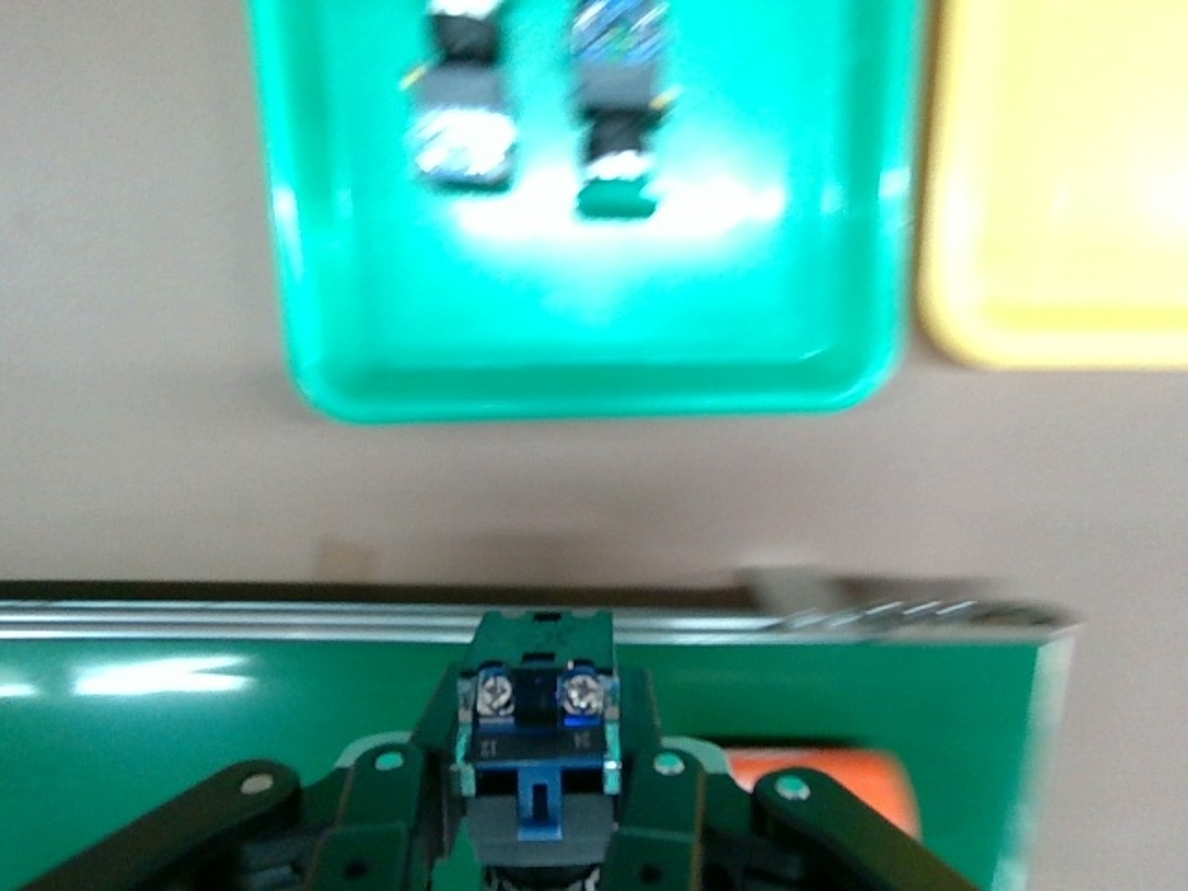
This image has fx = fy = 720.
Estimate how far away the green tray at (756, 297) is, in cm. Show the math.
Physical span ≈ 25.5 cm
Edge pixels: (271, 211), (912, 211)
Span in pixels = 912 - 271 = 641 px
Depth = focal length * physical span / span in pixels = 720 * 25.5 / 641 = 28.6 cm
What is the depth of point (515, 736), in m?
0.131
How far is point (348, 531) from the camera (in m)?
0.337
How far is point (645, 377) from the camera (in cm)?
31.0
